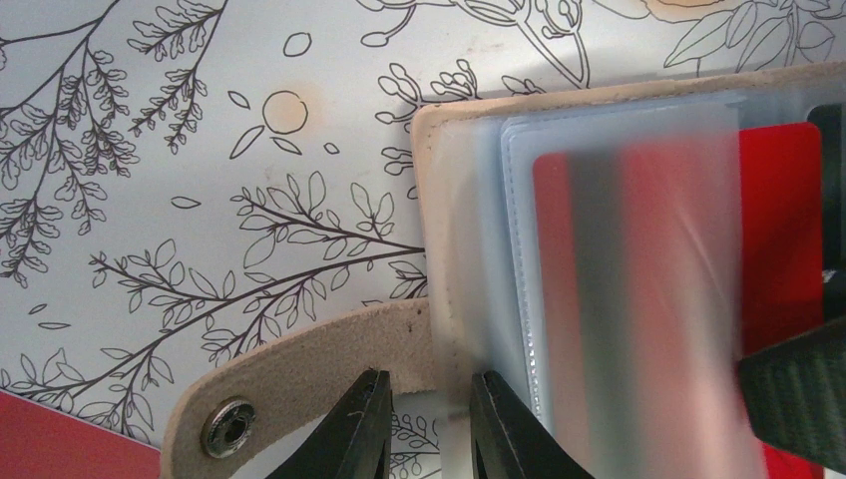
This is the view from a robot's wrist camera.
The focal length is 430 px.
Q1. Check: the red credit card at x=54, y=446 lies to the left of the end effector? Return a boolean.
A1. True

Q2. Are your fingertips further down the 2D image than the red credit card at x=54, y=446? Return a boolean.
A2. False

